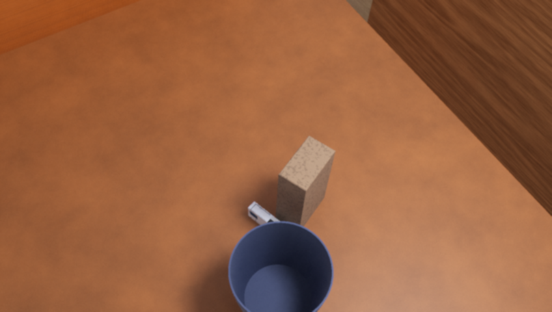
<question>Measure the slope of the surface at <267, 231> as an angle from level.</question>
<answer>86 degrees</answer>
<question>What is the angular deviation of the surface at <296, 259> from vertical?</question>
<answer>9 degrees</answer>
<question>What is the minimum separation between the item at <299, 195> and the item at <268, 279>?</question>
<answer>2.8 centimetres</answer>
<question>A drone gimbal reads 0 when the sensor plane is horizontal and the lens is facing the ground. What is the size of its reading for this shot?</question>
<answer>31 degrees</answer>
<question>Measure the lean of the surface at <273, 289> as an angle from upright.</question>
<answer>90 degrees</answer>
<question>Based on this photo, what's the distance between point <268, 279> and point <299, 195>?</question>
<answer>10.6 centimetres</answer>
